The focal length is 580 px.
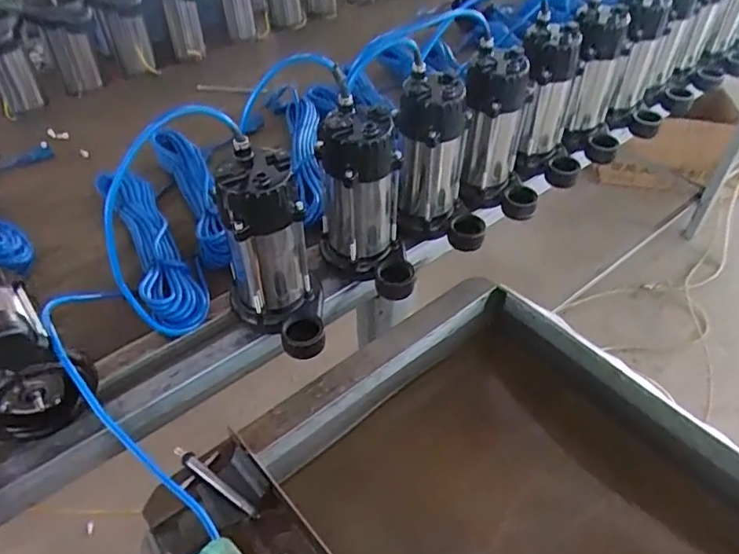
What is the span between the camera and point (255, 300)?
74.9 centimetres

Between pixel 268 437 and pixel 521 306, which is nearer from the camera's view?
pixel 268 437

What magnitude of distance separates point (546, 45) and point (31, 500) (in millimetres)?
953

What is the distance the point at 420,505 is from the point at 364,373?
0.176 metres

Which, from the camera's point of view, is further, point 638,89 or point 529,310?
point 638,89

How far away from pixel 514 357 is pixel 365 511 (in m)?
0.419

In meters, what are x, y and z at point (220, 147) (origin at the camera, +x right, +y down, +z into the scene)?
(-0.277, -0.240, 1.073)

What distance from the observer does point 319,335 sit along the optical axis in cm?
73.2

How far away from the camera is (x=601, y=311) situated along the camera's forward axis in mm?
1918

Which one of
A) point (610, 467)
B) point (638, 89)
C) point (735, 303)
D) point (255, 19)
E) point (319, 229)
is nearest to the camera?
point (319, 229)

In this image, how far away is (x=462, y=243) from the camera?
2.899 feet

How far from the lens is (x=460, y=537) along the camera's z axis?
700 millimetres

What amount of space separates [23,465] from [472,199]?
2.374 feet

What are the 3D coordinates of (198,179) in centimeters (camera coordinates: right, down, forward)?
(-32.2, -18.3, 108.8)

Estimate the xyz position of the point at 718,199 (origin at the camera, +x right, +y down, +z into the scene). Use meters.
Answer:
(1.289, -0.284, 2.125)

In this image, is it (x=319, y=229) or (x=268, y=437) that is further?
(x=319, y=229)

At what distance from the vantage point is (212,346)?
775 mm

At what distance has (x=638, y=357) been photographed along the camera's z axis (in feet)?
5.857

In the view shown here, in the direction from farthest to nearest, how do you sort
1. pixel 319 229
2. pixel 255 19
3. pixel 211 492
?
1. pixel 255 19
2. pixel 319 229
3. pixel 211 492

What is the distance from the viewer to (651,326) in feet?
6.064

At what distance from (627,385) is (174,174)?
84.2cm

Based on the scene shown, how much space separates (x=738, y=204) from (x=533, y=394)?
5.844 ft

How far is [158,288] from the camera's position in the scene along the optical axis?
32.66 inches
